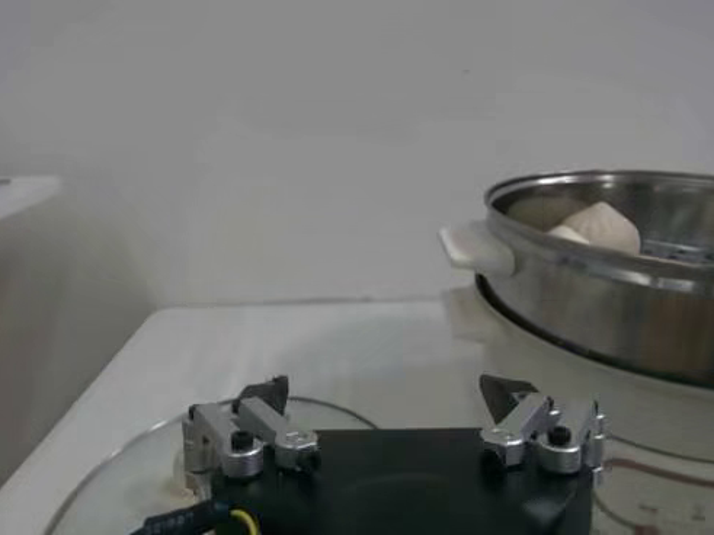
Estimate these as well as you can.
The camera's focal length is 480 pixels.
As for the spot at pixel (115, 271) and the spot at pixel (105, 39), the farther away is the spot at pixel (115, 271).
The distance from the camera to the spot at pixel (137, 512) is 377 millimetres.
As the crow flies, the spot at pixel (115, 271) to the spot at pixel (535, 92) is 642 millimetres.
Of the spot at pixel (58, 460) and the spot at pixel (262, 127), the one farther from the camera is the spot at pixel (262, 127).
The camera is separated from the spot at pixel (535, 92) by 624 millimetres.
The estimated depth of the spot at pixel (579, 301) from the camera is 296 millimetres.
From the spot at pixel (579, 301) to the spot at pixel (105, 39) it is 626 millimetres.
The Euclidean distance from the spot at pixel (58, 460) to the spot at pixel (262, 127) measures 441 millimetres.
